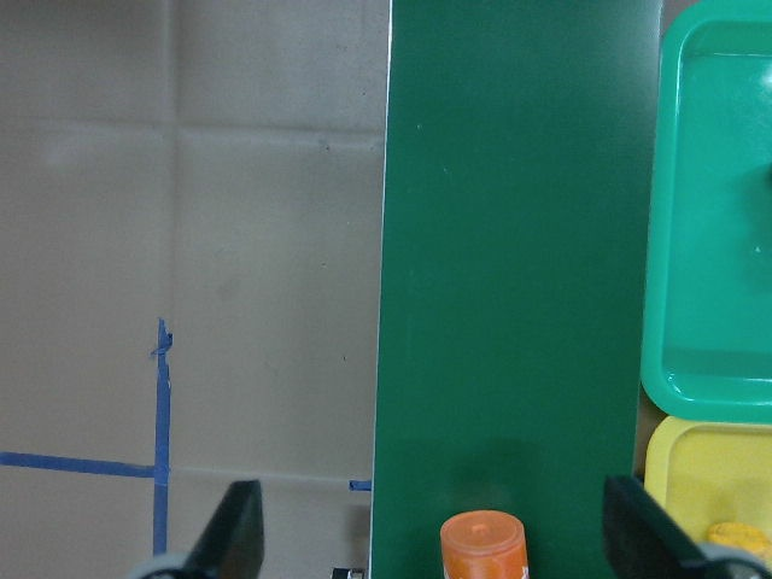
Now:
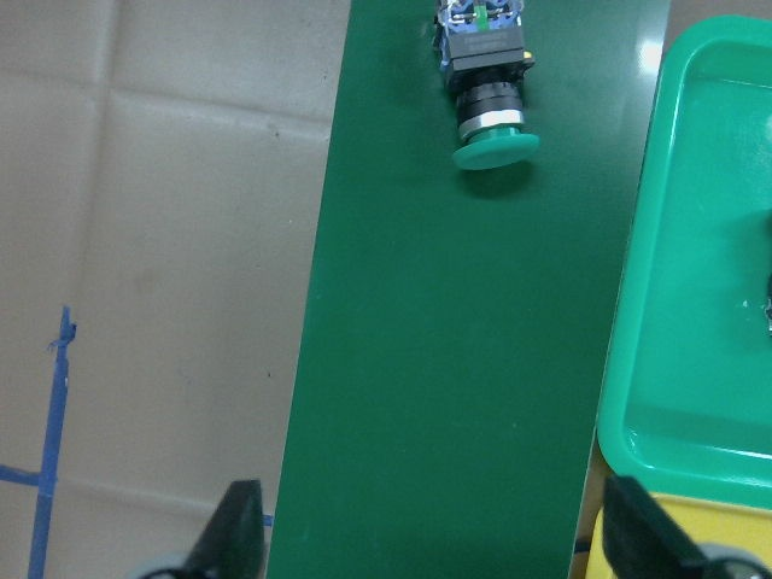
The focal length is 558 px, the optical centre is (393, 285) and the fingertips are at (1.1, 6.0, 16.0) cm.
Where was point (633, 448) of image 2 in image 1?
[673, 385]
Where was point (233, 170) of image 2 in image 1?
[293, 184]
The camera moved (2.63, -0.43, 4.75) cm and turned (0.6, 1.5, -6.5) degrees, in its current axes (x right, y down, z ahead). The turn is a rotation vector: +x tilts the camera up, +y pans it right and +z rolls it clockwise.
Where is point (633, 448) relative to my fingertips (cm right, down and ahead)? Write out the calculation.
Match in image 1: (673, 385)
Lens distortion: small
With the camera's turn undone = (673, 385) rotated by (-0.6, -1.5, 6.5) degrees = (642, 420)
Disparity in y = 420 − 448 = -28 px
Pixels from centre = 420 − 285 = 135 px
Depth = (focal length × move down − pixels from centre × move ahead) ÷ disparity = (558 × (-0.43) − 135 × 4.75) ÷ (-28) = (-239.94 − 641.25) ÷ (-28) = -881.19 ÷ (-28) = 31.5 cm
Right of the camera = (x − centre x) × depth ÷ focal length = (633 − 393) × 31.5 ÷ 558 = 13.5 cm
Down from the camera = (y − centre y) × depth ÷ focal length = (448 − 285) × 31.5 ÷ 558 = 9.2 cm
Offset = (right, down, depth) − fingertips = (13.5, 9.2, 31.5) − (1.1, 6.0, 16.0) = (12.4, 3.2, 15.5) cm
Between the fingers? no
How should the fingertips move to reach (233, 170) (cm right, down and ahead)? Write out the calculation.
Match in image 1: (293, 184)
Lens distortion: small
With the camera's turn undone = (293, 184) rotated by (-0.6, -1.5, 6.5) degrees = (290, 178)
Disparity in x = 290 − 233 = 57 px
Pixels from centre = 290 − 393 = -103 px
Depth = (focal length × move right − pixels from centre × move ahead) ÷ disparity = (558 × 2.63 − (-103) × 4.75) ÷ 57 = (1467.54 − (-489.25)) ÷ 57 = 1956.79 ÷ 57 = 34.3 cm
Right of the camera = (x − centre x) × depth ÷ focal length = (233 − 393) × 34.3 ÷ 558 = -9.8 cm
Down from the camera = (y − centre y) × depth ÷ focal length = (170 − 285) × 34.3 ÷ 558 = -7.1 cm
Offset = (right, down, depth) − fingertips = (-9.8, -7.1, 34.3) − (1.1, 6.0, 16.0) = (-10.9, -13.1, 18.3) cm
Between the fingers? no
